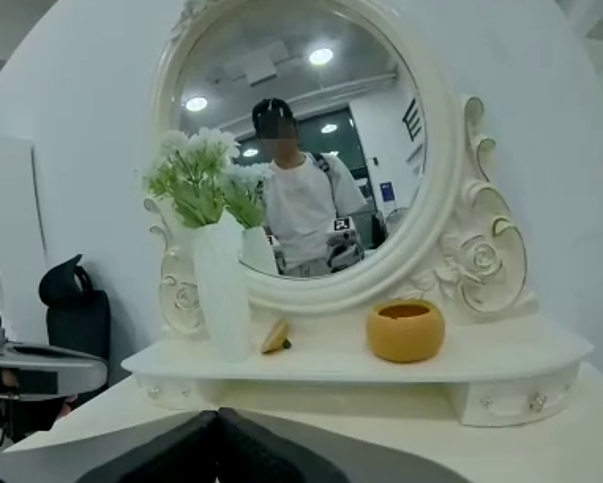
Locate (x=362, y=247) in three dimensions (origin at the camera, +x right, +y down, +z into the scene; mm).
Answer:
(99, 8, 406)

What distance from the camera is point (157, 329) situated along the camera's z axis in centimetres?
55.7

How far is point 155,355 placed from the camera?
1.176ft

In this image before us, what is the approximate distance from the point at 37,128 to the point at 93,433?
1483 millimetres

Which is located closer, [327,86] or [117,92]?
[327,86]

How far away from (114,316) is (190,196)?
24.56 inches

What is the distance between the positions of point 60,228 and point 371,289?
3.728 ft

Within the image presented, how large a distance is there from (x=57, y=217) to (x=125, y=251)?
0.526 m

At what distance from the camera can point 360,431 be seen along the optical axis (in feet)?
0.858

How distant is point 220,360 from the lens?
1.062 ft

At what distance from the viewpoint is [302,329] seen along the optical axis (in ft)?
1.235

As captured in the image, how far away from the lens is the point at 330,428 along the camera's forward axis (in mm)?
271

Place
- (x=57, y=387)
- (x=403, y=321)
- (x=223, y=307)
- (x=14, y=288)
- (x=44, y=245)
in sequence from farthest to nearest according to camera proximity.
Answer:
(x=44, y=245) > (x=14, y=288) > (x=223, y=307) > (x=403, y=321) > (x=57, y=387)

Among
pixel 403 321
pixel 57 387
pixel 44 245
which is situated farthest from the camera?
pixel 44 245

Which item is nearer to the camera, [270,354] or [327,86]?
[270,354]

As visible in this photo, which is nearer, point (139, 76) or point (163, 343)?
point (163, 343)

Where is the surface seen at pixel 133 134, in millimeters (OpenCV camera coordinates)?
(-448, -332, 559)

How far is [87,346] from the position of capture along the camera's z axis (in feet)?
1.537

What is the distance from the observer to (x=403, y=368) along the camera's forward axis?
25.9 centimetres

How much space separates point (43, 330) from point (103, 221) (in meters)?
0.657

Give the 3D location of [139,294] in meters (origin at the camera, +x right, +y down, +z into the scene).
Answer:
(-0.464, 0.142, 0.570)

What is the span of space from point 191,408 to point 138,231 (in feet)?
1.634

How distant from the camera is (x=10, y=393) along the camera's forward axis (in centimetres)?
5.6
